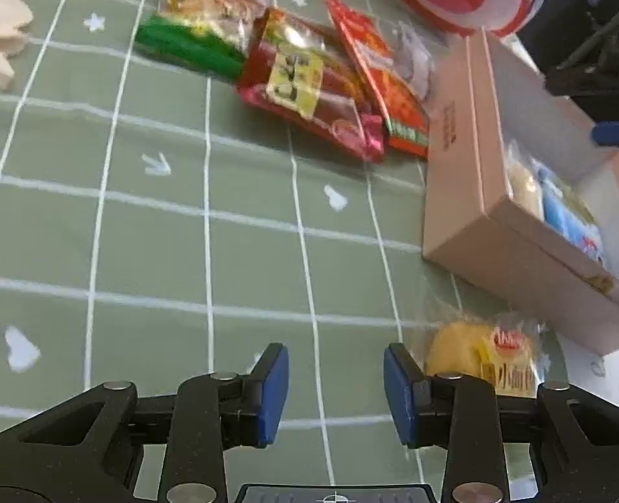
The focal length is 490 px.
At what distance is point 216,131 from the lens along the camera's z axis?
0.816 ft

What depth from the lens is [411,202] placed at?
0.986 ft

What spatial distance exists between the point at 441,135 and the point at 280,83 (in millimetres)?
125

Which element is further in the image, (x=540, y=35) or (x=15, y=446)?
(x=540, y=35)

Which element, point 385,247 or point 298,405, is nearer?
point 298,405

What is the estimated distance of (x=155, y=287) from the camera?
0.193m

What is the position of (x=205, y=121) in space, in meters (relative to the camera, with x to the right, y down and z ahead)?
(-0.056, -0.069, 0.248)

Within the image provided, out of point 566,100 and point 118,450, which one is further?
point 566,100

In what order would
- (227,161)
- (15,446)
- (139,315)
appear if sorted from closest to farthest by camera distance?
(15,446) < (139,315) < (227,161)

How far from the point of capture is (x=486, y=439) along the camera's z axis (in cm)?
7.4

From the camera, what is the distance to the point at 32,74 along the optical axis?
0.207m

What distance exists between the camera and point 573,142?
1.309 ft

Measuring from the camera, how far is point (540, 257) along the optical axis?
0.257 meters

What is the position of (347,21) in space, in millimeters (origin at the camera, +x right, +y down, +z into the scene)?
(27, -172, 334)

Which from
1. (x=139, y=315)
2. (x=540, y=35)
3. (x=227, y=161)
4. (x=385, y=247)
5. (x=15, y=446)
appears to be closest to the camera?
(x=15, y=446)

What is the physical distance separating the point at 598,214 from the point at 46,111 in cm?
44.2

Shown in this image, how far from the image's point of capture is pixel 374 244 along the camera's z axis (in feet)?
0.872

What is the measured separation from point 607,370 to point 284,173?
0.981 feet

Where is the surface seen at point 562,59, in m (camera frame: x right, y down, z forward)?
(1.276, -0.974, 2.081)

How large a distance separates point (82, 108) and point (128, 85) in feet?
0.101

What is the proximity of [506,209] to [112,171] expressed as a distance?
0.196 meters

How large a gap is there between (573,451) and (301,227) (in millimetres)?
193

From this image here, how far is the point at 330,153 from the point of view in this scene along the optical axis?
283 millimetres
